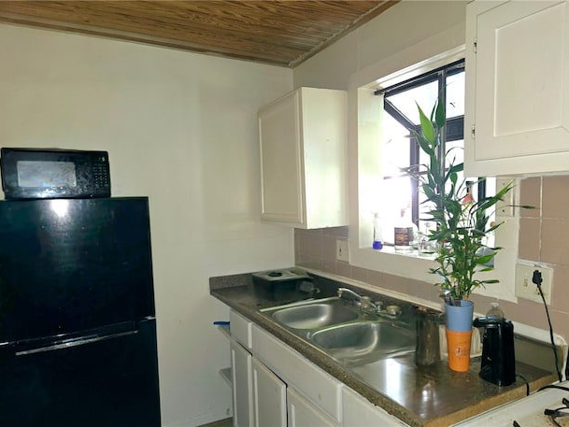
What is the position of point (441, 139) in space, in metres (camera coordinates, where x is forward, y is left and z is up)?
(1.78, -0.75, 0.35)

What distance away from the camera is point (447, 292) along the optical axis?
129 cm

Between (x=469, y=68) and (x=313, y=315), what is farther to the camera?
(x=313, y=315)

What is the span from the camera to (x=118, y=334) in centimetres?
210

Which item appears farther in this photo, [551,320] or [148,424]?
[148,424]

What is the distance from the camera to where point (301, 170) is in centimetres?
207

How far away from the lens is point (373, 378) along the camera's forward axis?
1225mm

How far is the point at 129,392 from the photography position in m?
2.14

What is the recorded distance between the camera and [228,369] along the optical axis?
2.49 meters

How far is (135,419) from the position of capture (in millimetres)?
2159

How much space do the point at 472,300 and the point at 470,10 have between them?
1.05m

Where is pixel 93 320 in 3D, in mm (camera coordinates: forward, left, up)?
(2050, 1029, -580)

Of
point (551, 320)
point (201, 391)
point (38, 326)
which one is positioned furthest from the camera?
point (201, 391)

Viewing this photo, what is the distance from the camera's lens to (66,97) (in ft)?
6.95

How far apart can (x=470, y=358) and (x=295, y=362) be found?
662 mm

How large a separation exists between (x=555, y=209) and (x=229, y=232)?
1854mm

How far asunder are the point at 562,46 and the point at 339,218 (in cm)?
135

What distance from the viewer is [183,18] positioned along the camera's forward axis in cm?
198

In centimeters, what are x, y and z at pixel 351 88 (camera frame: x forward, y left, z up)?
(209, -37, 70)

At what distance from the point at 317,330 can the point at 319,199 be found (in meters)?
0.73

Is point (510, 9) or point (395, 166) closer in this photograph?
point (510, 9)

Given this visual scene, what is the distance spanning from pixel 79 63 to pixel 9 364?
163 centimetres

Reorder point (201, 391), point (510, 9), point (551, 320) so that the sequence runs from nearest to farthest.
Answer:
point (510, 9)
point (551, 320)
point (201, 391)
